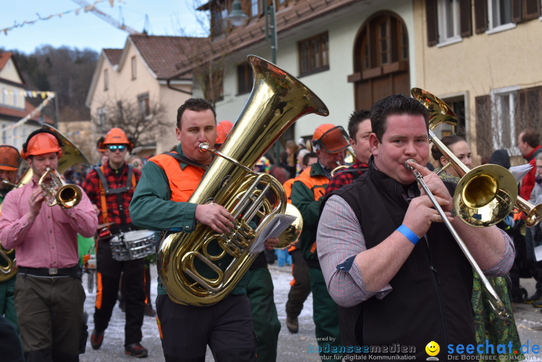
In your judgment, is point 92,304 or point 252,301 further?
point 92,304

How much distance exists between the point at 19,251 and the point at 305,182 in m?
2.42

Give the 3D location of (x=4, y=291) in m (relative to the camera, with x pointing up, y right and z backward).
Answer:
(-0.94, -2.28, -4.75)

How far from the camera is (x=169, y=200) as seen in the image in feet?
11.2

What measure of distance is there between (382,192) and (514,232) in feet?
18.0

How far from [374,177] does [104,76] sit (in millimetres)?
38874

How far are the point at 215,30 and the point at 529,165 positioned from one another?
1733 centimetres

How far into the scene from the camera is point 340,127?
4969mm

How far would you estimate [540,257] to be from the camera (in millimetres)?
5430

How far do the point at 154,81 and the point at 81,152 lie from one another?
26266 millimetres

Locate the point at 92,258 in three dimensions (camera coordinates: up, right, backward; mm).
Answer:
(-893, -2067, -6414)

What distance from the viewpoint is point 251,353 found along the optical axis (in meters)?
3.28

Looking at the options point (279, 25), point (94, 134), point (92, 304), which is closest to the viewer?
point (92, 304)

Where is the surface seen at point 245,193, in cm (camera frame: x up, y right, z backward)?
(-7, -15, -325)

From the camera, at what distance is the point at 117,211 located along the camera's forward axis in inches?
243

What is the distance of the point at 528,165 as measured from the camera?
4977 millimetres

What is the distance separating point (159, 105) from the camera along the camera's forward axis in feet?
96.9

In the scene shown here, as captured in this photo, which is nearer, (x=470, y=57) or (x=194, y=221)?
(x=194, y=221)

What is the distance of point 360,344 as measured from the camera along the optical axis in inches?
90.0

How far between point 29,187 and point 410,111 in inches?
131

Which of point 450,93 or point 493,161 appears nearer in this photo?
point 493,161

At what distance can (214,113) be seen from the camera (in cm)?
362

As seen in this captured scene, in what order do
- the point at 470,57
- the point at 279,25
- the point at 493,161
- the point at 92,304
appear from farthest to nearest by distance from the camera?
the point at 279,25 → the point at 470,57 → the point at 92,304 → the point at 493,161
